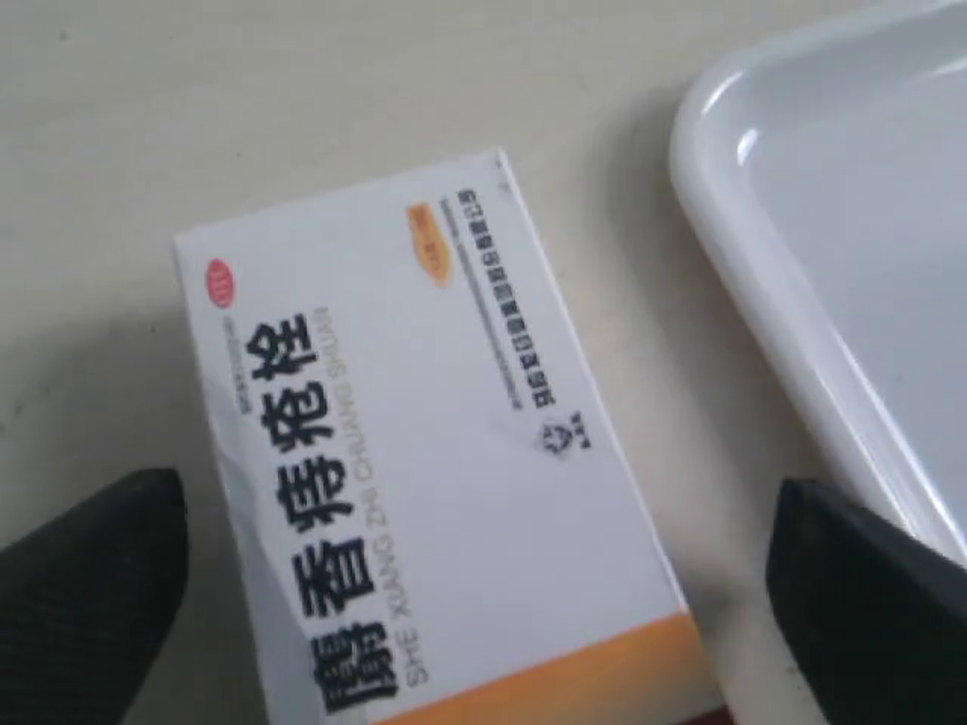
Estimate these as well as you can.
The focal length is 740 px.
Operator: Which way should the end effector shift to line up with the tray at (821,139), left or right? Tell me briefly.
Robot: Right, that's it.
Operator: Is the box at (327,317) within a radius of 2 centimetres around the gripper fingertips? Yes or no?
Robot: no
Operator: Project the fingertip-to-tray vector onto the approach axis: how long is it? Report lengths in centimeters. Tell me briefly.
Robot: Something like 6.7 centimetres.
